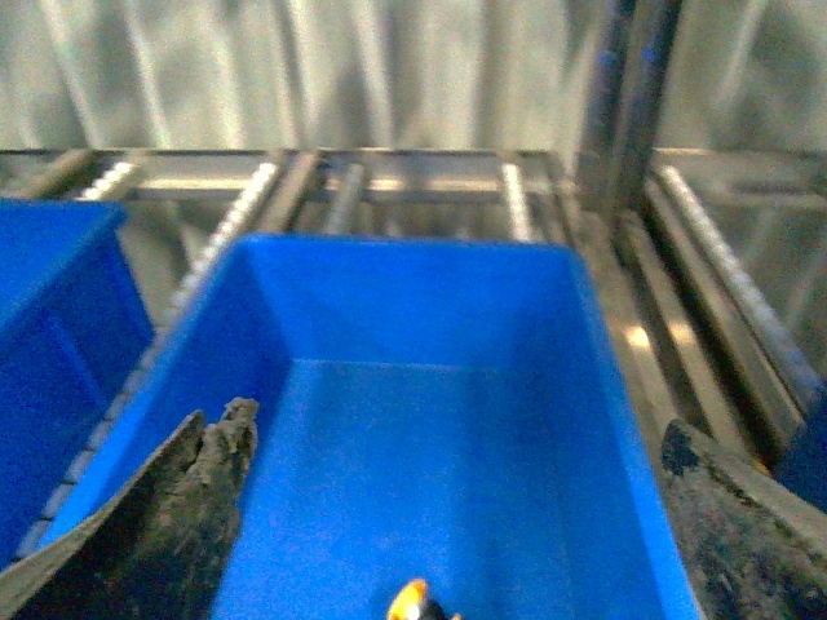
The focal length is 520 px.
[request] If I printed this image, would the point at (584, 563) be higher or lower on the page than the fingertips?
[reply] lower
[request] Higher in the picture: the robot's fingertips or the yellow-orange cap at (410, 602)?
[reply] the robot's fingertips
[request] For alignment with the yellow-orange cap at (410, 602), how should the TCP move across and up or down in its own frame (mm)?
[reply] 11 to the left and 306 down
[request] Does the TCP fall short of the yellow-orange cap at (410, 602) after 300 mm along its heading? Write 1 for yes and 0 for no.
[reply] 0
